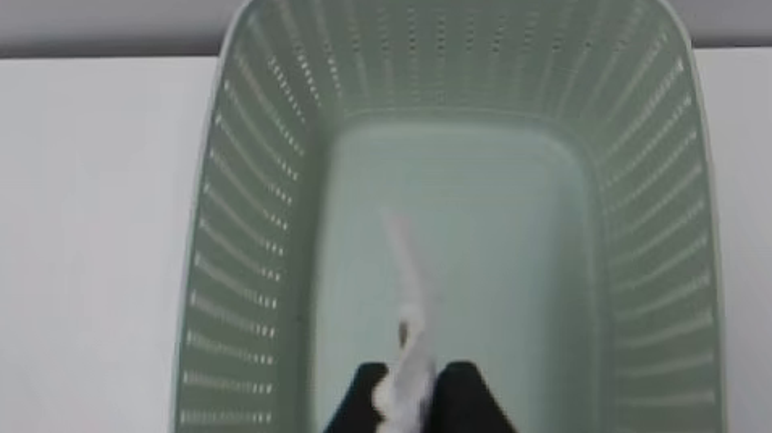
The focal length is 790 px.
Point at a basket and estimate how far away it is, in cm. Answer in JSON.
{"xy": [239, 307], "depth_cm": 27.9}
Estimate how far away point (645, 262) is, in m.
0.287
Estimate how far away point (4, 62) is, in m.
0.338
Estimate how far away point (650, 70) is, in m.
0.272
